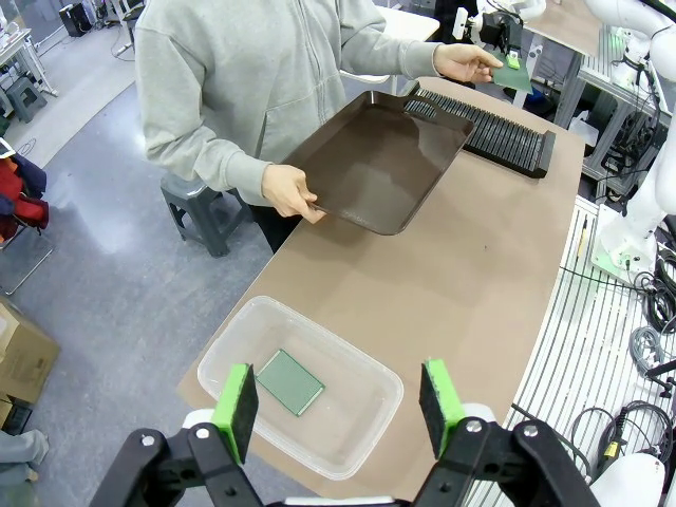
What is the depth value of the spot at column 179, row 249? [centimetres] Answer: 193.2 centimetres.
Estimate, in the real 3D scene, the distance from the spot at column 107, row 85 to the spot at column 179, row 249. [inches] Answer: 91.5 inches.
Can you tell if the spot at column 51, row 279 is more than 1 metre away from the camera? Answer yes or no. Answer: Yes.
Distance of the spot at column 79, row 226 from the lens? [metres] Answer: 2.061 metres.
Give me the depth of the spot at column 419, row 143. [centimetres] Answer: 76.8 centimetres.
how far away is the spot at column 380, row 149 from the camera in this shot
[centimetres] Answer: 77.0 centimetres.
